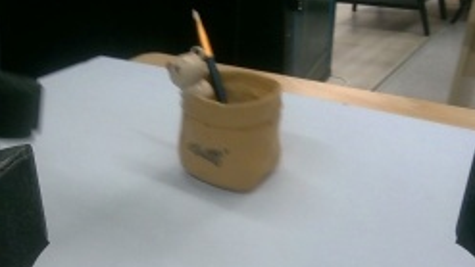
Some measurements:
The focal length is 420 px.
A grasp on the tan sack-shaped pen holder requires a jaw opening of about 75 mm.
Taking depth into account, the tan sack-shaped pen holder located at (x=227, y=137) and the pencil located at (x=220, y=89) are 49 mm apart.
